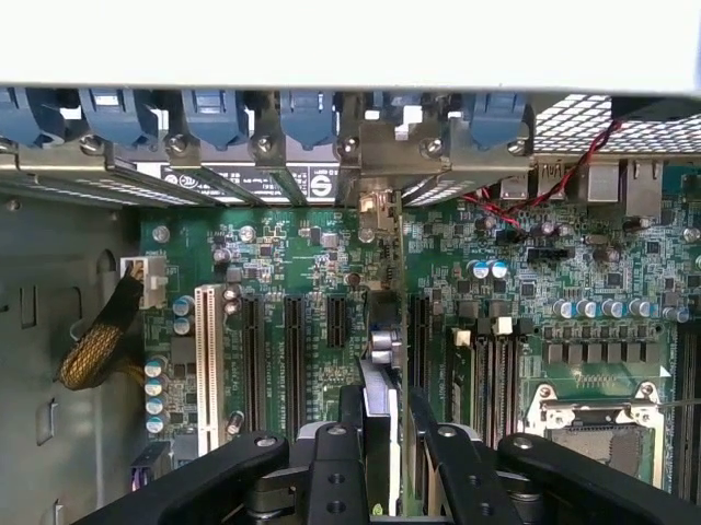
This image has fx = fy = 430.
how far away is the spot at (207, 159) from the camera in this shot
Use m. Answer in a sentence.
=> The spot at (207, 159) is at a depth of 0.104 metres.
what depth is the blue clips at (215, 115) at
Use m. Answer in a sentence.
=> The distance from the camera to the blue clips at (215, 115) is 0.089 metres.
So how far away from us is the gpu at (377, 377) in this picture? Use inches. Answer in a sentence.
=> The gpu at (377, 377) has a depth from the camera of 5.7 inches.
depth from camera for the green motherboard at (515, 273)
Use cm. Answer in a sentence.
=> The camera is separated from the green motherboard at (515, 273) by 21.9 centimetres.
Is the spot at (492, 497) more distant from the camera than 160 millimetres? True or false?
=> false
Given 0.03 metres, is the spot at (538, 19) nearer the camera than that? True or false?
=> false
